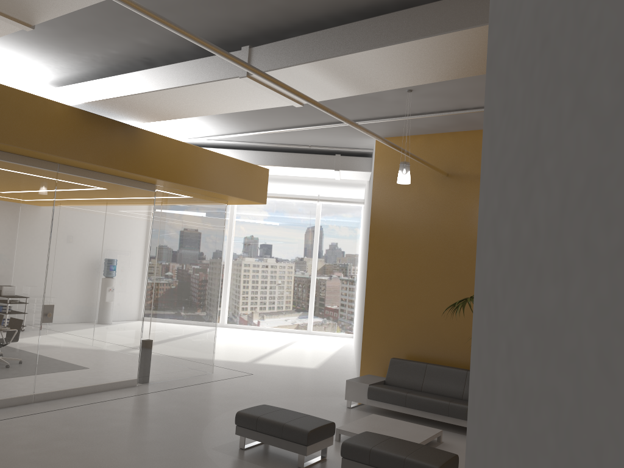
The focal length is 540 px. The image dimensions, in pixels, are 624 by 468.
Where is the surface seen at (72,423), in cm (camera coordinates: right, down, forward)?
(-290, 230, 655)

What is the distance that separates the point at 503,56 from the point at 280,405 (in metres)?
7.52

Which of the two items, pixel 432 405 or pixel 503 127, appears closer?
pixel 503 127

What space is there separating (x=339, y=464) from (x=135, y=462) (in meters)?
2.12

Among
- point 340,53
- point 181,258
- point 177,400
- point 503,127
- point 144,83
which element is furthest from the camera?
point 181,258

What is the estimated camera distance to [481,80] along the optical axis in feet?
21.4

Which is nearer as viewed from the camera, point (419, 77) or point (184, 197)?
point (419, 77)

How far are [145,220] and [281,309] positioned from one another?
9376mm

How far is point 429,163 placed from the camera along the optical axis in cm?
818

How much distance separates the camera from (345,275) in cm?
1756

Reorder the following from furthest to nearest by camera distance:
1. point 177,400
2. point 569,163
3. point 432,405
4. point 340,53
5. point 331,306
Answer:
point 331,306 → point 177,400 → point 432,405 → point 340,53 → point 569,163

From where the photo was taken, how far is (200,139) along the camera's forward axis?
10.6 meters

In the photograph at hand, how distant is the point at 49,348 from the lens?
24.6 ft

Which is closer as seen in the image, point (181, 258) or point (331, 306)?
point (181, 258)

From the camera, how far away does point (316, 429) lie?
570 cm

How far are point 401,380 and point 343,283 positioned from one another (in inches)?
360

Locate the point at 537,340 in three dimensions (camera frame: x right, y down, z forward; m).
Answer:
(0.40, 0.19, 0.96)

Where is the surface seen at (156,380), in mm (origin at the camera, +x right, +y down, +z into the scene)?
(-2606, 2453, 9045)

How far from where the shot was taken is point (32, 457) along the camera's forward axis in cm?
539

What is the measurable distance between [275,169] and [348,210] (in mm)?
6790

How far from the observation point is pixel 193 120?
30.7 ft

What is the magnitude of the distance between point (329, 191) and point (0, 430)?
1156 centimetres

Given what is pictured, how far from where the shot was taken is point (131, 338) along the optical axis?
8.62m
